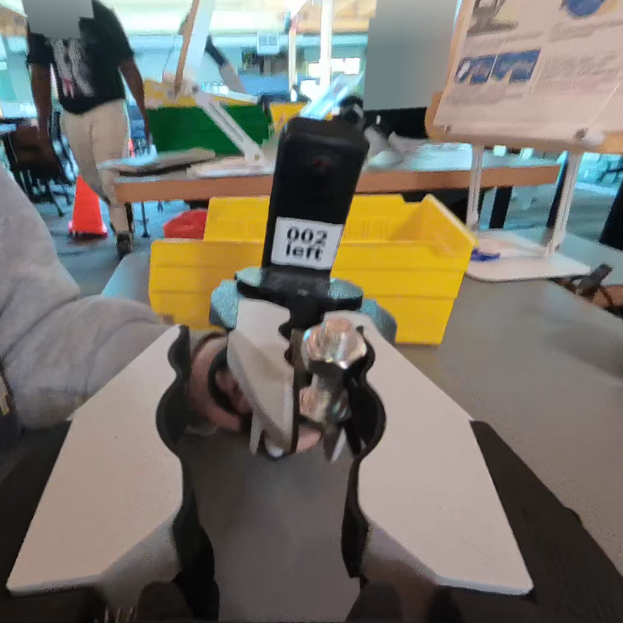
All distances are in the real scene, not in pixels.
Point (236, 470) and point (277, 98) sit about 202 in from each other.
Point (175, 159) and point (45, 565) sit about 32 in from each other.
Point (458, 591) and point (143, 343) sit about 11 in from each other.
Out of point (277, 98) and point (175, 159), closest to the camera is point (175, 159).
Of the pair point (209, 509) and point (143, 343), the one farther out is point (143, 343).
Between point (236, 470) and point (458, 591), the one that lies farther from the camera is point (236, 470).
